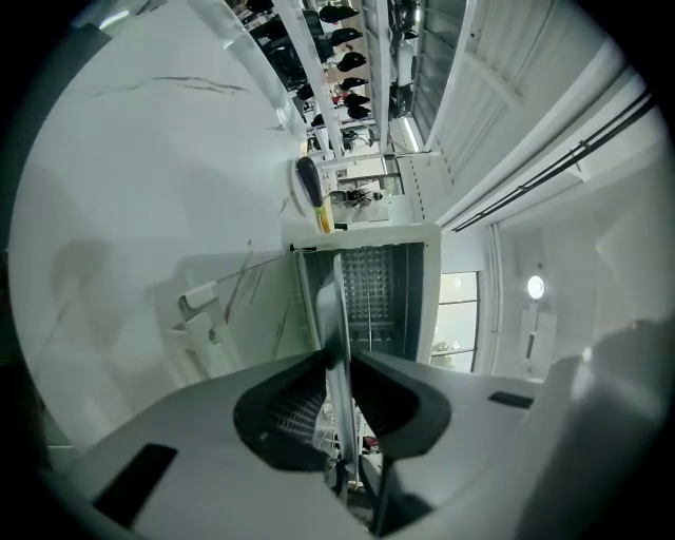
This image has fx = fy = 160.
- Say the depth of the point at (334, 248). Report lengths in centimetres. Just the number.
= 27.2
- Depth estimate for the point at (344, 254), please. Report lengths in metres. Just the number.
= 0.522
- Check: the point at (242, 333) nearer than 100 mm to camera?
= no
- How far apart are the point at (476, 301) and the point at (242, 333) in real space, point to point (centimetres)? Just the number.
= 603.7
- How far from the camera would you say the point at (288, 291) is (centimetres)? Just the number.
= 29.1
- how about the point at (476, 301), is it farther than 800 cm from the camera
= no
